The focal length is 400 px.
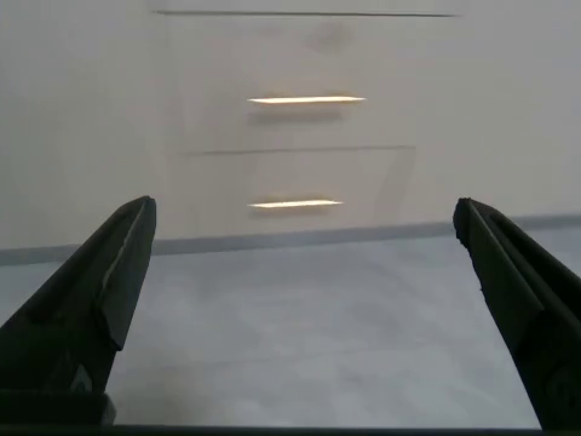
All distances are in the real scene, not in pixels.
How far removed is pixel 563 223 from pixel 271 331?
876 millimetres

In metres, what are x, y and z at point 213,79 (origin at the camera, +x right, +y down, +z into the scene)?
(-0.113, -0.204, 0.579)

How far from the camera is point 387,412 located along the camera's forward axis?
28.48 inches

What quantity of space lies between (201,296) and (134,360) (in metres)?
0.17

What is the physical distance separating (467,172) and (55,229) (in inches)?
32.62

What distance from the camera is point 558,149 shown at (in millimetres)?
836

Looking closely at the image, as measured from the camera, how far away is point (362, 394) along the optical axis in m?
0.74

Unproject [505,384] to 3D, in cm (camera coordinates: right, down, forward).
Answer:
(42.0, 32.6, 78.2)

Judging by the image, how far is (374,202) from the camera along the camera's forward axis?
0.85 metres

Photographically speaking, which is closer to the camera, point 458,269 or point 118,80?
point 118,80

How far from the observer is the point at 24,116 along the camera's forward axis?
22.33 inches

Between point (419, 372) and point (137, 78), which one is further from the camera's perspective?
point (419, 372)

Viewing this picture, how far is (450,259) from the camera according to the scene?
3.151ft

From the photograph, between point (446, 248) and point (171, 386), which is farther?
point (446, 248)

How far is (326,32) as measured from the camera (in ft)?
1.83

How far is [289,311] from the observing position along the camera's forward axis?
82.4 centimetres

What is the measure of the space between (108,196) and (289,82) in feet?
1.25

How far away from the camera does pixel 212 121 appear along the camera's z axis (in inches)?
24.82

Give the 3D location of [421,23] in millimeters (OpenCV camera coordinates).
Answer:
(190, -282, 575)

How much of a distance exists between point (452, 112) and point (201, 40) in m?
0.45

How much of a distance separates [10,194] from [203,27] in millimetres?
444
